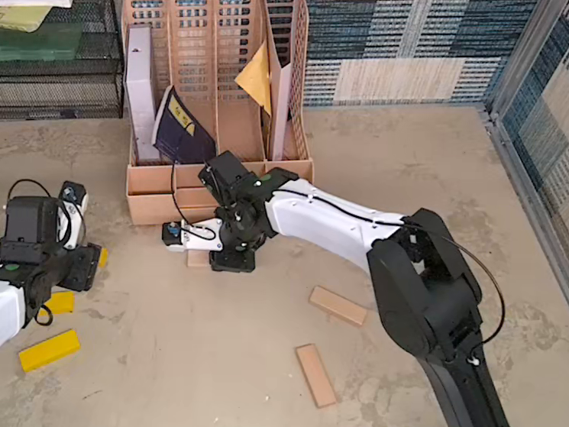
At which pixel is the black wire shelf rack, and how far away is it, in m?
(56, 64), 1.181 m
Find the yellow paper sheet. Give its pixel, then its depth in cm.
(256, 76), 92.3 cm
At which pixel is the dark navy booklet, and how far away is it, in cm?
(178, 133), 107.1 cm
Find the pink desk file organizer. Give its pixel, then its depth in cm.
(204, 70), 119.0 cm
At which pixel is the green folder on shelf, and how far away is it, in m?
(58, 41), 1.060 m
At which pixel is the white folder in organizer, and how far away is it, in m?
(140, 70), 1.002 m
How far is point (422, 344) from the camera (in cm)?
57.8
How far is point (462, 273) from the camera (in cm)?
60.0
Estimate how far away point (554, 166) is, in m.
1.09
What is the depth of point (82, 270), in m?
0.82
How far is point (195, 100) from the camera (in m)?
1.25
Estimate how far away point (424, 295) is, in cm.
57.8
